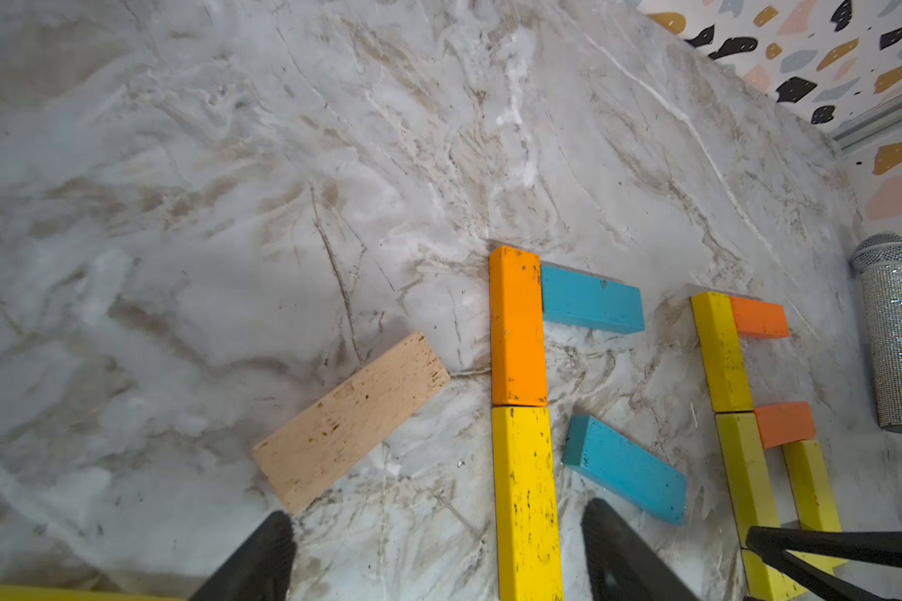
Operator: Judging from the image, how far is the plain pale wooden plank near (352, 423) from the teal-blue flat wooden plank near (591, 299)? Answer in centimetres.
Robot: 16.9 centimetres
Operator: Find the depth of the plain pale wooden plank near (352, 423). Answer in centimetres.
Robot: 15.6 centimetres
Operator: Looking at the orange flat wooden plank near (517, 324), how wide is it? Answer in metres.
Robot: 0.031 metres
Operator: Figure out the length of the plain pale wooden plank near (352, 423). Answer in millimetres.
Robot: 88 millimetres
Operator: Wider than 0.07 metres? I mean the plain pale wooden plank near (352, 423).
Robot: No
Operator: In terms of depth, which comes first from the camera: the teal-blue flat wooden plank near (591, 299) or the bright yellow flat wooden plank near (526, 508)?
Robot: The bright yellow flat wooden plank
